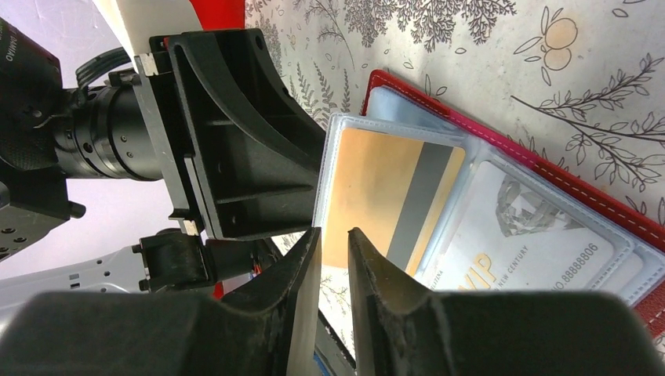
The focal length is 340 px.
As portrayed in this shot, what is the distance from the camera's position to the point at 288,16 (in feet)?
0.907

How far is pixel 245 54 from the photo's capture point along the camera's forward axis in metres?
0.189

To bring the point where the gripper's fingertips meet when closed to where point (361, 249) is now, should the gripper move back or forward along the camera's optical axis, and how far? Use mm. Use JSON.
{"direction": "back", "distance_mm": 37}

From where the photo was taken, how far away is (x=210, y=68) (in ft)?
0.480

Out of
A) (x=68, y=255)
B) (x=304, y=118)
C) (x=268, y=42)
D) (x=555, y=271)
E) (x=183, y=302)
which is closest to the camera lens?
(x=183, y=302)

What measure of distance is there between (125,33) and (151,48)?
0.012 metres

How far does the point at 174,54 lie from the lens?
0.138 meters

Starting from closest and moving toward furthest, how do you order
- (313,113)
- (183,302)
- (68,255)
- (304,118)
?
(183,302), (304,118), (313,113), (68,255)

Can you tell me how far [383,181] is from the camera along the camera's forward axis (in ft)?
0.489

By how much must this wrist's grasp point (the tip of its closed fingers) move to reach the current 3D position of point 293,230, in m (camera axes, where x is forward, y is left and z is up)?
(0.030, 0.021, -0.002)

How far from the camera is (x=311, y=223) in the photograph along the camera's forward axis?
6.82 inches

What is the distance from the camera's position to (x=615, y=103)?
0.103m

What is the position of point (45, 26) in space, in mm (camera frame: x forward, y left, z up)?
(485, 420, 239)

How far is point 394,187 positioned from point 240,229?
8.5 centimetres

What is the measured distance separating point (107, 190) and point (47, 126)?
1.774ft

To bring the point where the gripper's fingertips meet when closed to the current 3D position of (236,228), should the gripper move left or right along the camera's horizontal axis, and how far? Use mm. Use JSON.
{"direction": "left", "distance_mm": 52}

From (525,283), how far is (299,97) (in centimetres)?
22.3

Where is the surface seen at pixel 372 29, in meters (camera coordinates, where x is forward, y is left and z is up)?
(0.192, -0.021, 0.093)

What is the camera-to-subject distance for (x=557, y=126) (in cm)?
11.9

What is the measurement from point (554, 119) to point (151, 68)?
16.1 centimetres

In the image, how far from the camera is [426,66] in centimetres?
16.4

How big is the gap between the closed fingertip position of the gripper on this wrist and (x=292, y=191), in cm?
3.5

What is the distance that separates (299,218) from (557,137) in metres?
0.121

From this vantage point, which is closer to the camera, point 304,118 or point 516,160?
point 516,160

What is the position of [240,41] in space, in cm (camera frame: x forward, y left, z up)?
(18.6, 5.3, 8.3)

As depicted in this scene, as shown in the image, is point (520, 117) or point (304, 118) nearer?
point (520, 117)

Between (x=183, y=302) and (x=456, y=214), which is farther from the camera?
(x=456, y=214)
